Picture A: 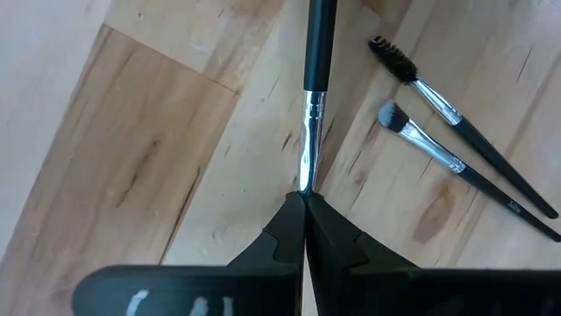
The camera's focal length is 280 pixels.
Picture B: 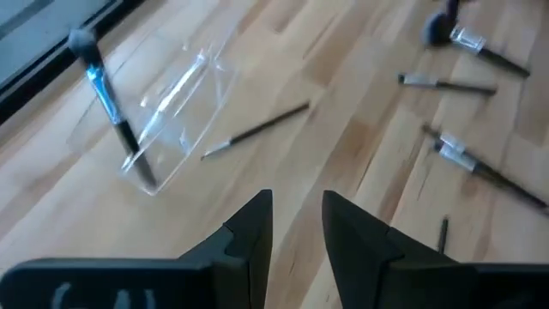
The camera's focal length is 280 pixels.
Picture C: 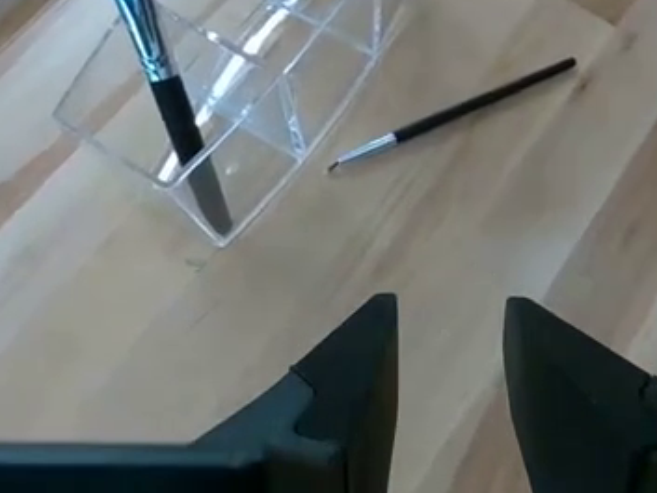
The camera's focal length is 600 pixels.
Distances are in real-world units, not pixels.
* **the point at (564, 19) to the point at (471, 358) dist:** 18.8 centimetres
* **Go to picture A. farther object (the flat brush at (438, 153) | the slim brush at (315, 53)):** the flat brush
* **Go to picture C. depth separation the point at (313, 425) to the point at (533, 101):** 23.1 centimetres
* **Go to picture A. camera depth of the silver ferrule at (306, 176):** 10.6 centimetres
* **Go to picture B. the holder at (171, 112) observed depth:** 31.6 centimetres
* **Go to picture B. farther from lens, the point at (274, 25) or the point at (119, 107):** the point at (274, 25)
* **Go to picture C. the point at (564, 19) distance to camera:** 30.5 centimetres
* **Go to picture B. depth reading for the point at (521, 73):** 38.0 centimetres
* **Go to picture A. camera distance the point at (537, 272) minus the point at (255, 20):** -5.5 centimetres
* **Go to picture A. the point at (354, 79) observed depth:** 10.7 centimetres
